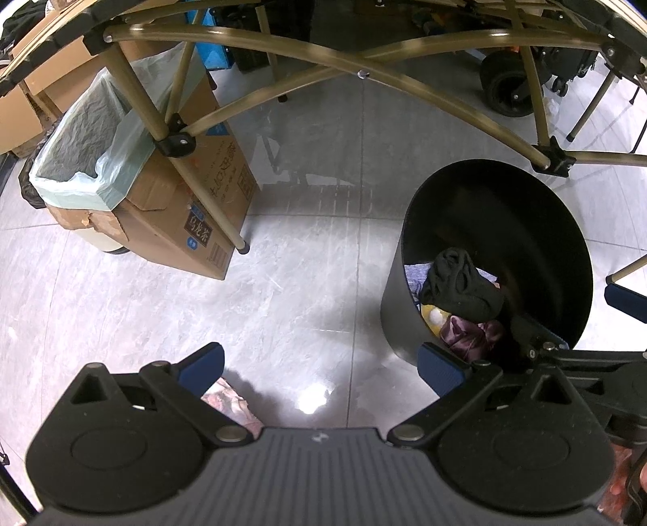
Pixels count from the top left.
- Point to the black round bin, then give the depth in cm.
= <538, 227>, 29.2cm
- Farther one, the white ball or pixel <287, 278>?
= Not visible.
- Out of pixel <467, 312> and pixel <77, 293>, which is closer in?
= pixel <467, 312>
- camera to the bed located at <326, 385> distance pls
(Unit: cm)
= Can't see any bed.
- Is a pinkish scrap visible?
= Yes.
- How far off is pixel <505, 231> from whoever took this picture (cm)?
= 34.0
